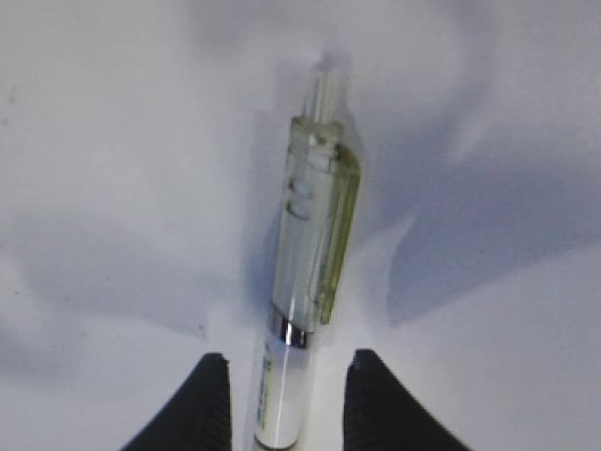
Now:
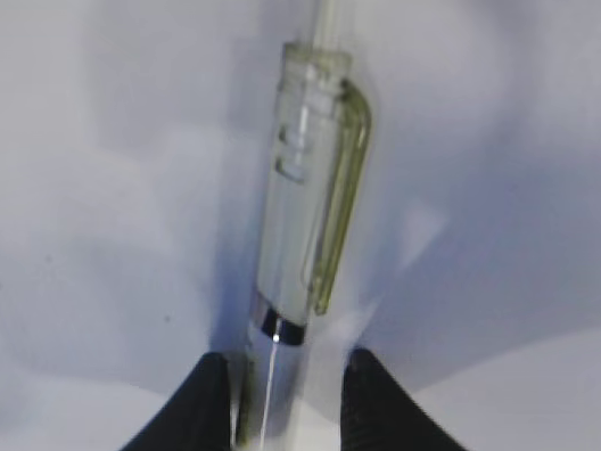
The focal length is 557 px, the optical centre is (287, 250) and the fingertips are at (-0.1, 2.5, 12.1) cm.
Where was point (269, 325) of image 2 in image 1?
[283, 331]
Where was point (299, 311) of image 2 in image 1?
[307, 320]
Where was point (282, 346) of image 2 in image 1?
[293, 349]
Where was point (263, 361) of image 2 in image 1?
[278, 361]
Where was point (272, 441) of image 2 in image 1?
[287, 424]
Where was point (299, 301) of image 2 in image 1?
[307, 312]
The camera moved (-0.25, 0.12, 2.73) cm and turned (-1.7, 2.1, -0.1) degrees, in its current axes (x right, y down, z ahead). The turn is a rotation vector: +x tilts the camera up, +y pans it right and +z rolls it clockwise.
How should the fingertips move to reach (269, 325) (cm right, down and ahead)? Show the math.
In image 1: (283, 331)
Lens distortion: small
Corrected for the turn = (283, 331) rotated by (1.7, -2.1, 0.1) degrees = (262, 314)
Parallax in y = 314 − 325 = -11 px
Pixels from centre = 314 − 250 = 64 px
Depth = (focal length × move down − pixels from centre × move ahead) / parallax = (557 × 0.12 − 64 × 2.73) / (-11) = (66.84 − 174.72) / (-11) = -107.88 / (-11) = 9.8 cm
Right of the camera = (x − centre x) × depth / focal length = (269 − 287) × 9.8 / 557 = -0.3 cm
Down from the camera = (y − centre y) × depth / focal length = (325 − 250) × 9.8 / 557 = 1.3 cm
From the fingertips = (right, down, depth) − fingertips = (-0.3, 1.3, 9.8) − (-0.1, 2.5, 12.1) = (-0.2, -1.2, -2.3) cm
Between the fingers? no
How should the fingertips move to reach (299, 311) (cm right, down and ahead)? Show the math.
In image 1: (307, 320)
Lens distortion: small
Corrected for the turn = (307, 320) rotated by (1.7, -2.1, 0.1) degrees = (286, 303)
Parallax in x = 286 − 299 = -13 px
Pixels from centre = 286 − 287 = -1 px
Depth = (focal length × move right − pixels from centre × move ahead) / parallax = (557 × (-0.25) − (-1) × 2.73) / (-13) = (-139.25 − (-2.73)) / (-13) = -136.52 / (-13) = 10.5 cm
Right of the camera = (x − centre x) × depth / focal length = (299 − 287) × 10.5 / 557 = 0.2 cm
Down from the camera = (y − centre y) × depth / focal length = (311 − 250) × 10.5 / 557 = 1.1 cm
From the fingertips = (right, down, depth) − fingertips = (0.2, 1.1, 10.5) − (-0.1, 2.5, 12.1) = (0.3, -1.4, -1.6) cm
Between the fingers? no
